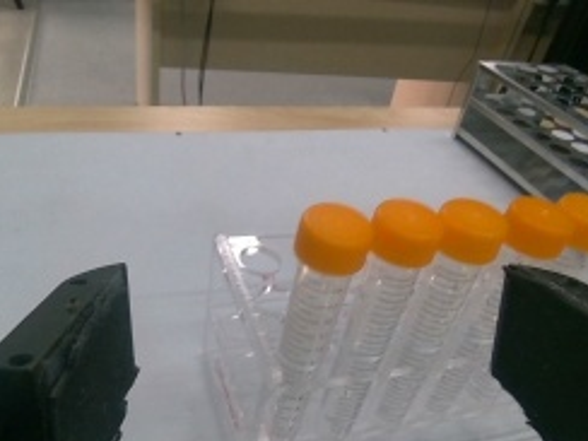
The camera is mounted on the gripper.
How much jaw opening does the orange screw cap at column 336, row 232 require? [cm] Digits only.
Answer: 1.9
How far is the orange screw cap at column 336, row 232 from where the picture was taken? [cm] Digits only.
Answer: 14.1
